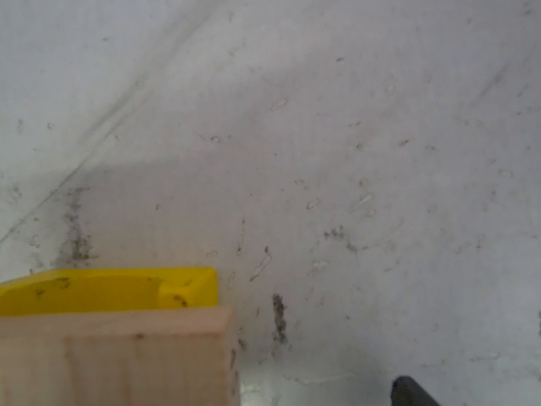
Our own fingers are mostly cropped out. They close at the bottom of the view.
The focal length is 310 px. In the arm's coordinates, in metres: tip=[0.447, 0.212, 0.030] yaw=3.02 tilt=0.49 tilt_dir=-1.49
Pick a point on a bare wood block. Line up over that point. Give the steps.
Bare wood block: at (86, 386)
Where the gripper would land: (266, 378)
Error right in the picture ≈ -0.031 m
Error up in the picture ≈ 0.019 m (as if seen from straight overhead; perspective puts the point's pixel below the landing spot)
Picture right, in the arm's axes = (cos(yaw), sin(yaw)) = (cos(3.02), sin(3.02)) = (-0.993, 0.121)
Picture up, in the arm's axes = (-sin(yaw), cos(yaw)) = (-0.121, -0.993)
Move = error right * picture right + error up * picture up = -0.031 * (-0.993, 0.121) + 0.019 * (-0.121, -0.993) = (0.028, -0.023) m
New position = tip + move = (0.447, 0.212) + (0.028, -0.023) = (0.475, 0.189) m
Distance to move = sqrt(0.028^2 + (-0.023)^2) = 0.036 m
Already lined up (within 0.02 m)? 0.036 >= 0.02, so no
